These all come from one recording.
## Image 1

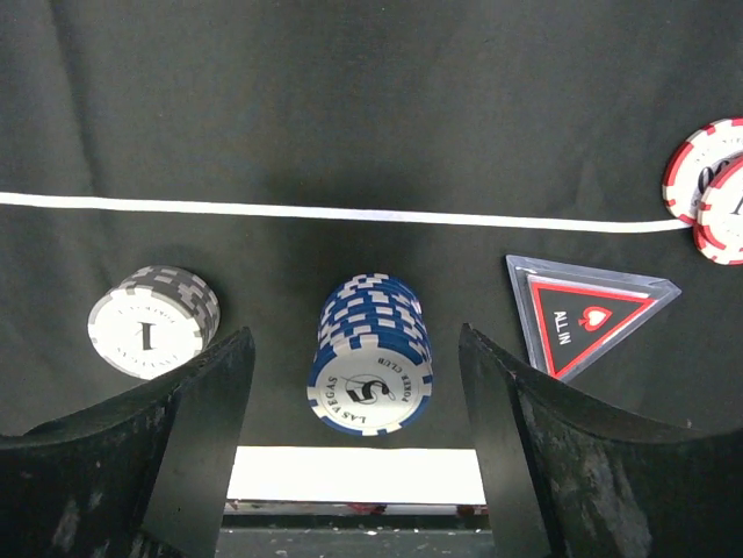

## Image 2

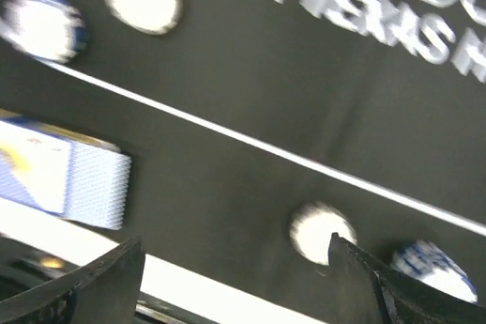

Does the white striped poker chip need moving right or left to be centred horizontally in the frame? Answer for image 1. left
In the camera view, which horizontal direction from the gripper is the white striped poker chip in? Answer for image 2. left
